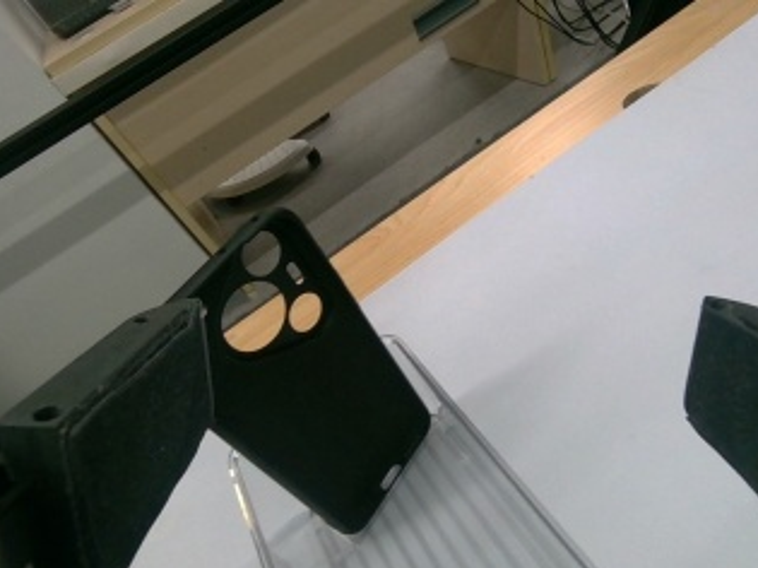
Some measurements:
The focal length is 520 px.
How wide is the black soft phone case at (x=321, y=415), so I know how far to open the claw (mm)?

81 mm

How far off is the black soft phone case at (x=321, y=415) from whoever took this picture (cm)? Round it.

24 cm

